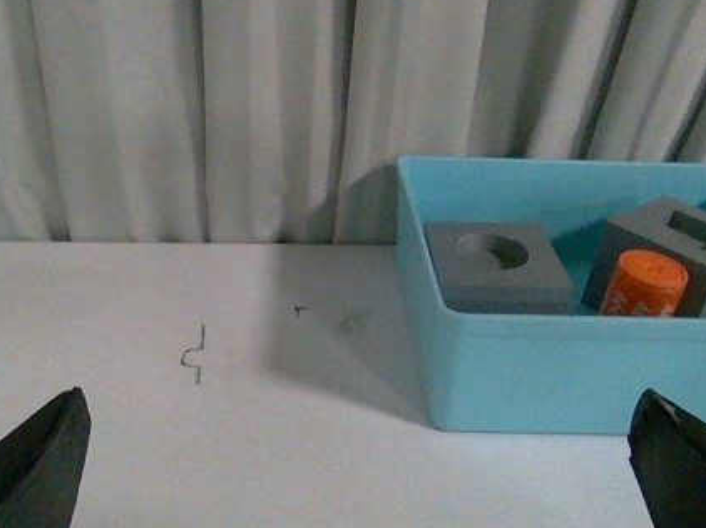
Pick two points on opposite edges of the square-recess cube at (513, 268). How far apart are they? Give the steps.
Actual span ≈ 9.0 cm
Edge pixels: (434, 268), (562, 268)
Span in pixels = 562 - 434 = 128 px
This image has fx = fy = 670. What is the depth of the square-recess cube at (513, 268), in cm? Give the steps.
Distance = focal length * actual span / span in pixels = 670 * 9.0 / 128 = 47.1 cm
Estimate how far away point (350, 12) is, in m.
0.529
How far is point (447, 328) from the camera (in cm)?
40.0
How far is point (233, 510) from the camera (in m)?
0.396
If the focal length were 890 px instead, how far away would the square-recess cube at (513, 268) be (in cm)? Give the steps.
Distance = focal length * actual span / span in pixels = 890 * 9.0 / 128 = 62.6 cm
